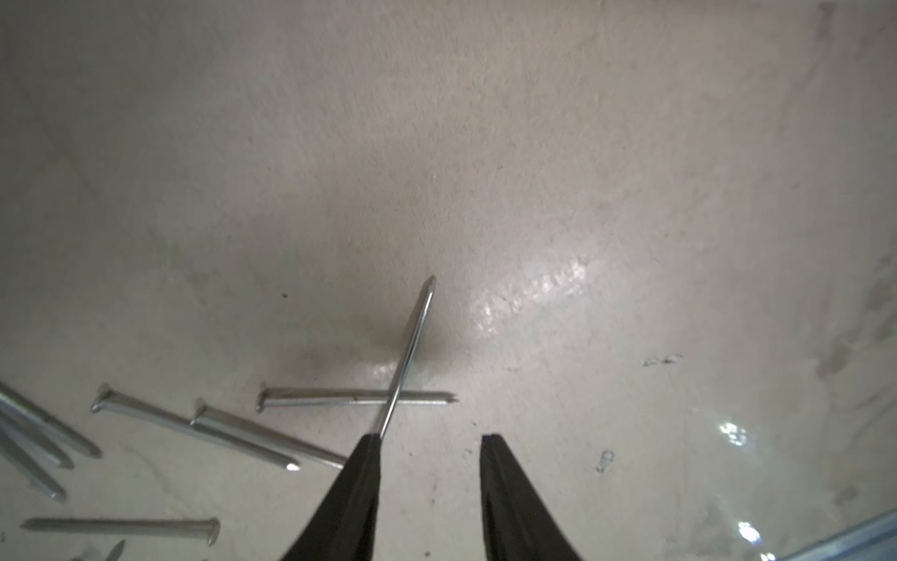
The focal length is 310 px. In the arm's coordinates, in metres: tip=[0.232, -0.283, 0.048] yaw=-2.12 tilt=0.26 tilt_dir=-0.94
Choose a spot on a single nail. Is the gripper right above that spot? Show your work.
Single nail: pixel (410, 349)
Going straight down, the gripper lands at: (431, 394)
Gap right in the image: about -0.007 m
Gap up in the image: about 0.018 m
Image right, in the arm's axes = (cos(yaw), sin(yaw)) = (cos(-2.12), sin(-2.12)) = (-0.522, -0.853)
Image up, in the arm's axes = (-sin(yaw), cos(yaw)) = (0.853, -0.522)
Move = gap right * image right + gap up * image up = -0.007 * (-0.522, -0.853) + 0.018 * (0.853, -0.522) = (0.019, -0.003) m
Goal = tip + move = (0.232, -0.283) + (0.019, -0.003) = (0.251, -0.286) m
Distance to move = sqrt(0.019^2 + (-0.003)^2) = 0.019 m
Lined up (within 0.02 m)? 0.019 < 0.02, so yes
